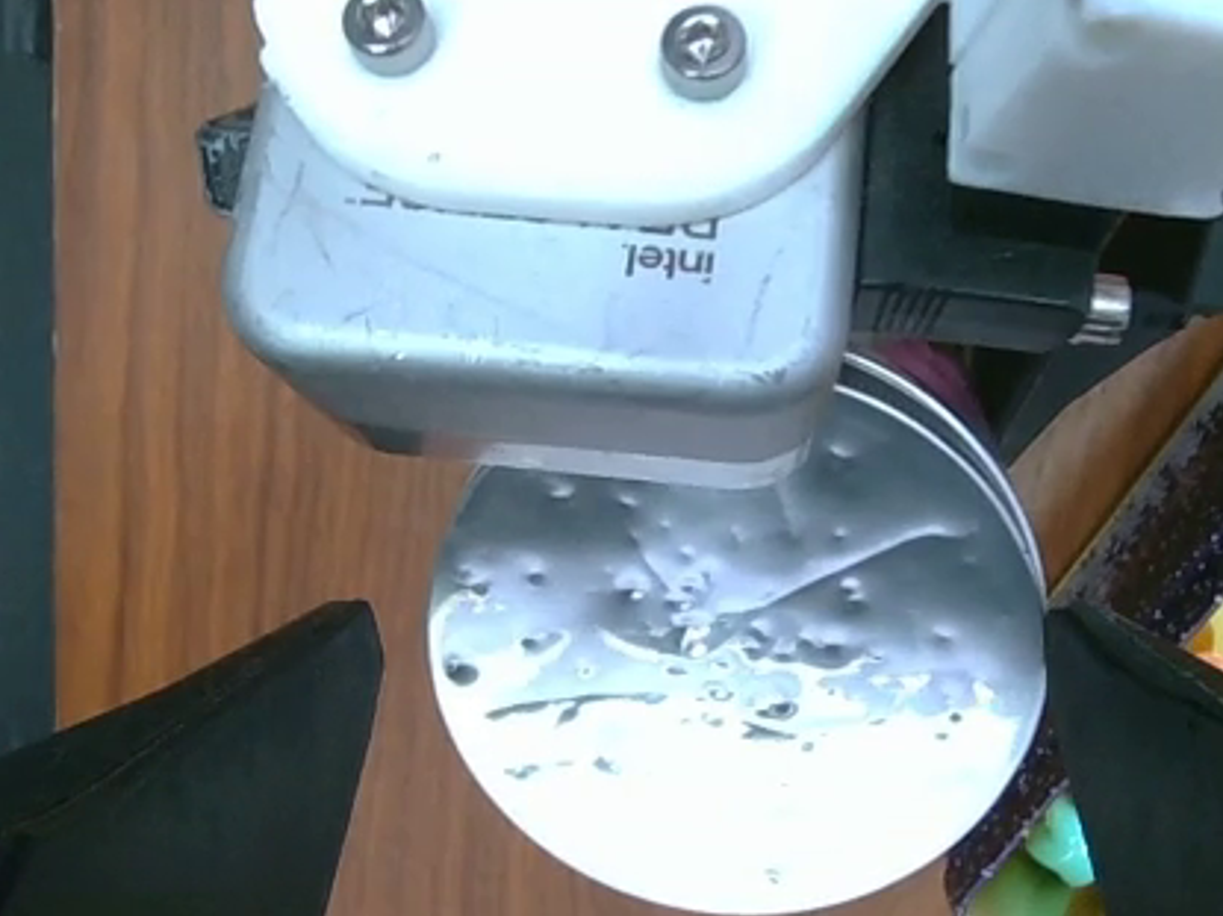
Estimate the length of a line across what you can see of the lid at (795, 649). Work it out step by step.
Actual size: about 8.4 cm
Edges: (455, 743), (1038, 583)
Size in pixels = sqrt((1038 - 455)^2 + (743 - 583)^2) = 605 px
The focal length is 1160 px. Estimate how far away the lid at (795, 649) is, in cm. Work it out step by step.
Distance from the camera = focal length * actual size / size in pixels = 1160 * 8.4 / 605 = 16.1 cm
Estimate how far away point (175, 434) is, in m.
0.267
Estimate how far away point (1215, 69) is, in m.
0.056
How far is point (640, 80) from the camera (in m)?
0.072
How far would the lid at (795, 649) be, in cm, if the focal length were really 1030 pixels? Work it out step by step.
Distance from the camera = focal length * actual size / size in pixels = 1030 * 8.4 / 605 = 14.3 cm
